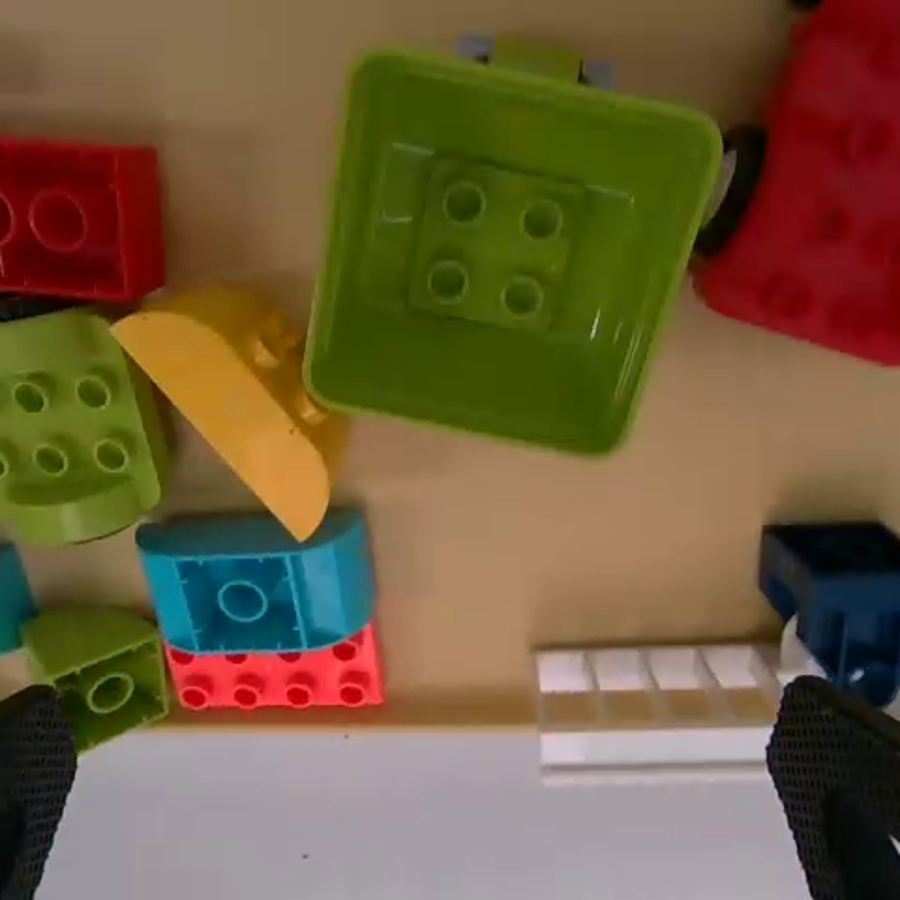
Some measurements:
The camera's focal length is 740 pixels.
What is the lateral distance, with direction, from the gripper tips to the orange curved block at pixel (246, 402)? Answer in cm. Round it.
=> About 4 centimeters to the left.
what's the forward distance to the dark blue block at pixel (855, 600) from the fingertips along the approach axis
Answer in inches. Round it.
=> Around 3 inches to go.
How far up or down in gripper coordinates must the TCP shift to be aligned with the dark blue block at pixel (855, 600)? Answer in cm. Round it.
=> It's 3 centimeters down in the gripper's frame.
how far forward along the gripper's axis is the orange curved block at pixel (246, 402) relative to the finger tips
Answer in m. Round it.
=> The orange curved block at pixel (246, 402): 0.08 meters.
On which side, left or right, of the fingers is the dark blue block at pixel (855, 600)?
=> I'm going with right.
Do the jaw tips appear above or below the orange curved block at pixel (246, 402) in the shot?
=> In the shot, the jaw tips are below the orange curved block at pixel (246, 402).
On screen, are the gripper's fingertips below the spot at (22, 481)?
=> Yes.
